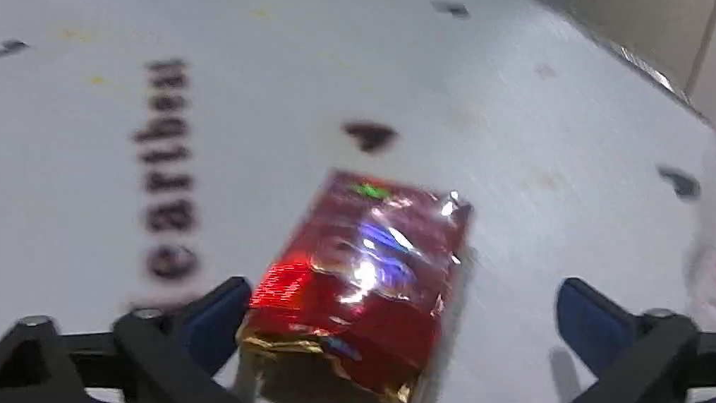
Find the true width of the red wrapper.
1. 2.5 cm
2. 4.8 cm
2.

What distance is the red wrapper from the camera at?
1. 29.1 cm
2. 13.5 cm
2.

